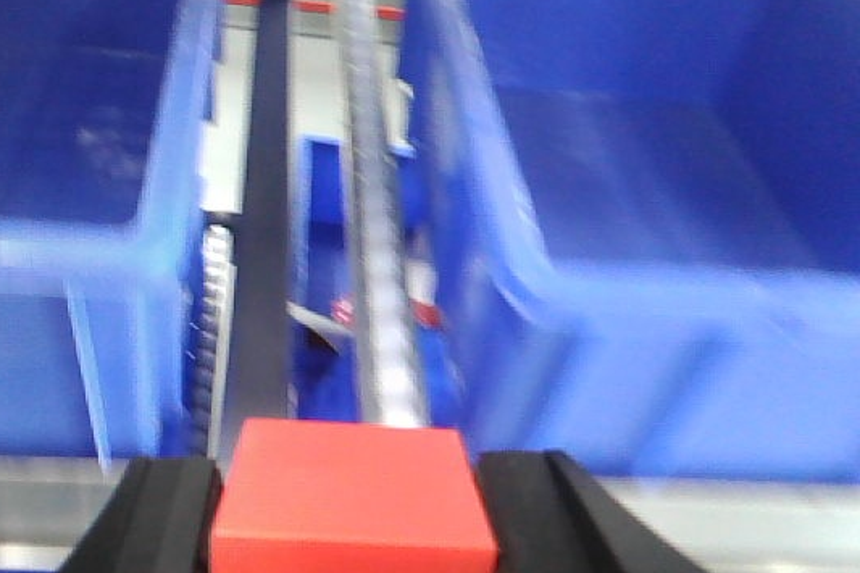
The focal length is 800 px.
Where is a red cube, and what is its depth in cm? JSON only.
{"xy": [354, 567], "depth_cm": 9.4}
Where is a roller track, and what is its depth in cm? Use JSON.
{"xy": [370, 252], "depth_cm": 61.4}
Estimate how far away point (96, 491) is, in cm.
42.1
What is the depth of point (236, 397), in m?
0.445
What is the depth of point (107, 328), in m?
0.357
